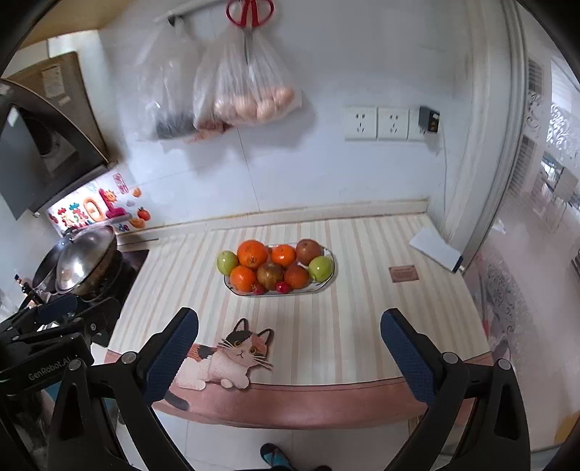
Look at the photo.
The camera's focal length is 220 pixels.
Quick check: width of the big orange near x=252, y=252 in cm?

around 7.5 centimeters

how far is the small brown label near x=399, y=274 from the big orange near x=252, y=252 in real life
Give it in cm.

around 36.6 centimeters

